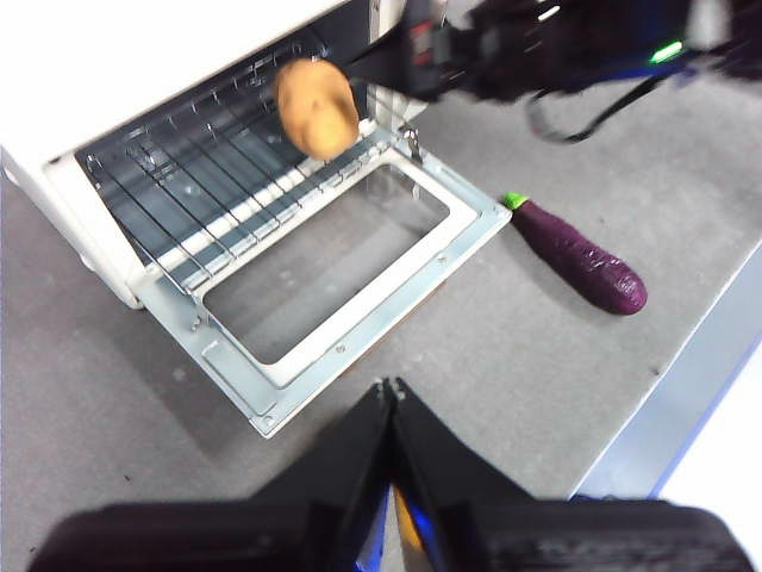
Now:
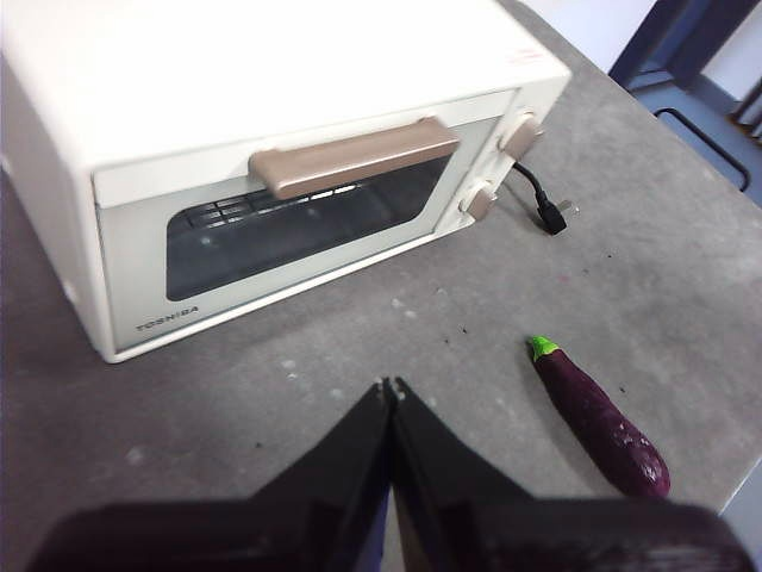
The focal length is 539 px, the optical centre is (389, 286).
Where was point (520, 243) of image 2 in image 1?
[486, 109]
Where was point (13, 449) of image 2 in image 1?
[89, 390]
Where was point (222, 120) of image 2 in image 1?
[126, 92]
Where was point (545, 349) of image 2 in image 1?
[515, 203]
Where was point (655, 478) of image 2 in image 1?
[629, 291]
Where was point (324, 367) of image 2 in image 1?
[316, 271]
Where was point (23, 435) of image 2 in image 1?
[93, 379]
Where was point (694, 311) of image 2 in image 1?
[677, 125]
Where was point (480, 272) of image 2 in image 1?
[448, 149]
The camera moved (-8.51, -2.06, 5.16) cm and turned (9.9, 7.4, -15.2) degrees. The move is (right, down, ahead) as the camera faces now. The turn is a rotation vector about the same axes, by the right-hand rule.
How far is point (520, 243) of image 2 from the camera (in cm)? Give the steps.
Match in image 1: (486, 109)
Lens distortion: small
Corrected for the turn = (486, 109) rotated by (-9.9, -7.4, 15.2) degrees = (442, 229)
Disparity in x = 442 - 520 = -78 px
Pixels from centre = 442 - 389 = 53 px
Depth = (focal length * move right - pixels from centre * move ahead) / disparity = (539 * (-8.51) - 53 * 5.16) / (-78) = (-4586.89 - 273.48) / (-78) = -4860.37 / (-78) = 62.3 cm
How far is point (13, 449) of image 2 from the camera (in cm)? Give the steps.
Match in image 1: (89, 390)
Lens distortion: small
Corrected for the turn = (89, 390) rotated by (-9.9, -7.4, 15.2) degrees = (-57, 399)
Disparity in x = -57 - 13 = -70 px
Pixels from centre = -57 - 389 = -446 px
Depth = (focal length * move right - pixels from centre * move ahead) / disparity = (539 * (-8.51) - (-446) * 5.16) / (-70) = (-4586.89 - (-2301.36)) / (-70) = -2285.53 / (-70) = 32.7 cm
